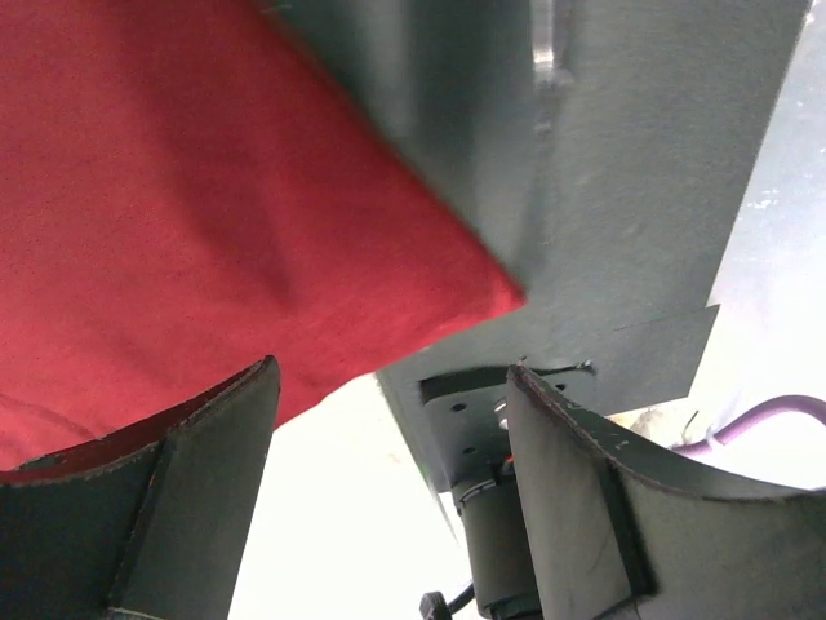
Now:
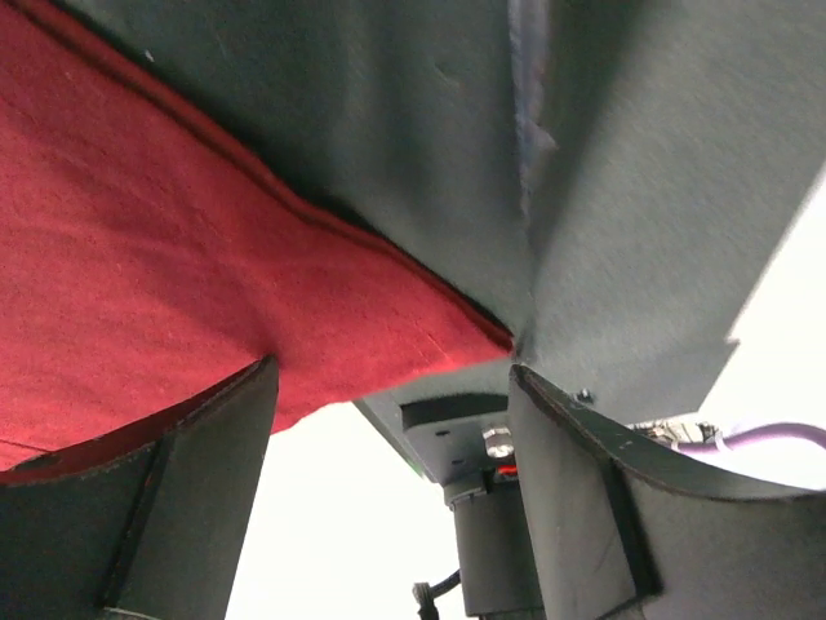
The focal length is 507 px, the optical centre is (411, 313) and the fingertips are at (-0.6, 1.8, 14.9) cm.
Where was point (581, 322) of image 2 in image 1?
[584, 276]
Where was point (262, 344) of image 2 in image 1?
[301, 299]
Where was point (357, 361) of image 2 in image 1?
[386, 320]
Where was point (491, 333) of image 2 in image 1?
[508, 285]
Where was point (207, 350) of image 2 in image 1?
[251, 306]
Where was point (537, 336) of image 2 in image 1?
[546, 292]
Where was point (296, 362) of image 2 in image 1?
[330, 321]
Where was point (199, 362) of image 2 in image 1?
[241, 320]
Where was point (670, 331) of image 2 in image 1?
[660, 290]
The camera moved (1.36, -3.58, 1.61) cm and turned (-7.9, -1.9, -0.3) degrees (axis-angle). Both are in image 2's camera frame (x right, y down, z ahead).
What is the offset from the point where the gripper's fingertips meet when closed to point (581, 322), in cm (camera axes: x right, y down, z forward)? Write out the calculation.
In image 1: (584, 276)
Lens distortion: small
Corrected for the turn = (584, 276) rotated by (7.9, 1.9, 0.3) degrees = (607, 205)
Disparity in y = 205 - 322 = -117 px
Pixels from centre = 205 - 313 = -108 px
Depth = (focal length · move down - pixels from centre · move ahead) / disparity = (507 · (-3.58) - (-108) · 1.61) / (-117) = (-1815.06 - (-173.88)) / (-117) = -1641.18 / (-117) = 14.0 cm
Right of the camera = (x - centre x) · depth / focal length = (581 - 411) · 14.0 / 507 = 4.7 cm
Down from the camera = (y - centre y) · depth / focal length = (322 - 313) · 14.0 / 507 = 0.2 cm
Offset = (right, down, depth) - fingertips = (4.7, 0.2, 14.0) - (-0.6, 1.8, 14.9) = (5.3, -1.6, -0.9) cm
Between the fingers? no
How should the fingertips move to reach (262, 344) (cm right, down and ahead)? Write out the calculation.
In image 1: (301, 299)
Lens distortion: small
Corrected for the turn = (301, 299) rotated by (7.9, 1.9, 0.3) degrees = (317, 228)
Disparity in y = 228 - 344 = -116 px
Pixels from centre = 228 - 313 = -85 px
Depth = (focal length · move down - pixels from centre · move ahead) / disparity = (507 · (-3.58) - (-85) · 1.61) / (-116) = (-1815.06 - (-136.85)) / (-116) = -1678.21 / (-116) = 14.5 cm
Right of the camera = (x - centre x) · depth / focal length = (262 - 411) · 14.5 / 507 = -4.3 cm
Down from the camera = (y - centre y) · depth / focal length = (344 - 313) · 14.5 / 507 = 0.9 cm
Offset = (right, down, depth) - fingertips = (-4.3, 0.9, 14.5) - (-0.6, 1.8, 14.9) = (-3.7, -0.9, -0.4) cm
Between the fingers? maybe
